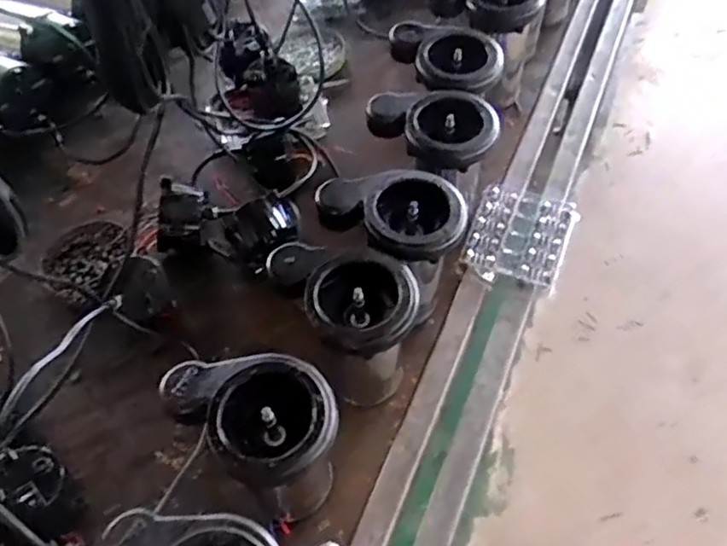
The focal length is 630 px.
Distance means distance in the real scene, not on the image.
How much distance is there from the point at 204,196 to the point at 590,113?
64.7 centimetres

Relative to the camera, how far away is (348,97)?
3.862ft

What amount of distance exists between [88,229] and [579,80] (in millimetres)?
870

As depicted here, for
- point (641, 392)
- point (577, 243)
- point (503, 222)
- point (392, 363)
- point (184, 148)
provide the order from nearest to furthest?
1. point (392, 363)
2. point (503, 222)
3. point (184, 148)
4. point (641, 392)
5. point (577, 243)

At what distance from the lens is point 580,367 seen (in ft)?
5.54

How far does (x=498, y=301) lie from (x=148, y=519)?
515 mm

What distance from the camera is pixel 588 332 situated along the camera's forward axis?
174.8cm

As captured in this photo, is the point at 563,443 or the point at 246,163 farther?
the point at 563,443

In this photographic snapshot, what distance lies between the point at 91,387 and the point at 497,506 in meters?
1.03

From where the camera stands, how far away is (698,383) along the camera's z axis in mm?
1807

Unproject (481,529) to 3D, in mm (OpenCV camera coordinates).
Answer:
(263, 570, 1399)

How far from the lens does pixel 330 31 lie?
1.24 m

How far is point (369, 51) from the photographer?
1225 mm

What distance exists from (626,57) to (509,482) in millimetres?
1735

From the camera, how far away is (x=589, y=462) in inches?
60.72

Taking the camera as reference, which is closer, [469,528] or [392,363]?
[392,363]

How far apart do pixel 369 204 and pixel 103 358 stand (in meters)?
0.43

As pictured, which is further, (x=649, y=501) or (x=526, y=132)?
(x=649, y=501)

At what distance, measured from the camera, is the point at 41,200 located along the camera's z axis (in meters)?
1.03

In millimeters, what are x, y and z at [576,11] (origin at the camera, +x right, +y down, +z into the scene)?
(411, -504, 1214)

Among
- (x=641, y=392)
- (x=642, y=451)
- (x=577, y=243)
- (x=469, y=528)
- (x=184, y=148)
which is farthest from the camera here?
(x=577, y=243)

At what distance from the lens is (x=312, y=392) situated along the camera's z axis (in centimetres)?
59.2

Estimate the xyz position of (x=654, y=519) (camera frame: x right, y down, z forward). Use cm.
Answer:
(66.5, 56.2, 143.6)
